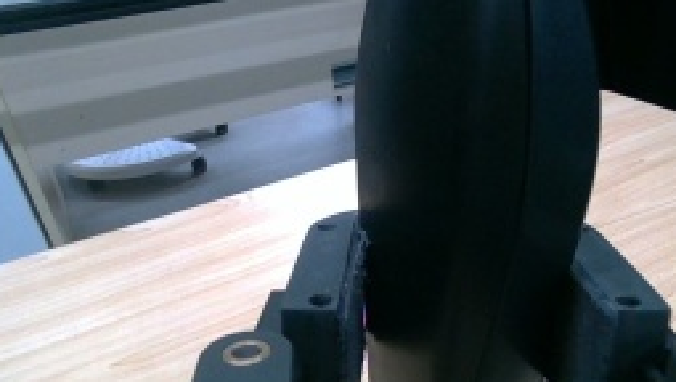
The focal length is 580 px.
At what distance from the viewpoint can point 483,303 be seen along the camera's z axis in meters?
0.078

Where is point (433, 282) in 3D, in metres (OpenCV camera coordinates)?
(0.014, 0.013, 0.082)

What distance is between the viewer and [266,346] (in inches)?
2.84

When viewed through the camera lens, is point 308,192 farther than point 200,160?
No

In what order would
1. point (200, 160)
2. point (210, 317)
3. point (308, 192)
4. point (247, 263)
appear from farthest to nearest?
point (200, 160) > point (308, 192) > point (247, 263) > point (210, 317)

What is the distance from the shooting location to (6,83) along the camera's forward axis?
1299 millimetres

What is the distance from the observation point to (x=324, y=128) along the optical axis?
89.71 inches

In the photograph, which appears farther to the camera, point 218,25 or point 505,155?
point 218,25

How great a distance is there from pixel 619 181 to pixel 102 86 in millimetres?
1224

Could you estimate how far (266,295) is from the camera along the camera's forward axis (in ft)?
1.395

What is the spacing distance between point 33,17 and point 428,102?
107.6 cm

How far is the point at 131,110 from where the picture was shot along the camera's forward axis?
1.470m

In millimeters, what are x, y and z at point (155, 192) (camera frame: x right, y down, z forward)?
(-588, 7, 1930)

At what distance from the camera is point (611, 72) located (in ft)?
5.076

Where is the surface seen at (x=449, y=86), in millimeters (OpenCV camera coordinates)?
(15, -14, 75)

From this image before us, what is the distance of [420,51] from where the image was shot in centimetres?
8.1

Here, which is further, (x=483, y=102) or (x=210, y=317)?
(x=210, y=317)

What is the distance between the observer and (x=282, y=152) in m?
2.109

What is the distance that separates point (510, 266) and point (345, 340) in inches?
0.98

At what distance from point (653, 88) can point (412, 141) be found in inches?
62.66

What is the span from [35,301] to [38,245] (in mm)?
1080

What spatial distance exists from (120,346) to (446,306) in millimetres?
362

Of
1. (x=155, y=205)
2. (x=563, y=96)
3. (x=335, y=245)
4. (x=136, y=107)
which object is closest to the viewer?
(x=563, y=96)
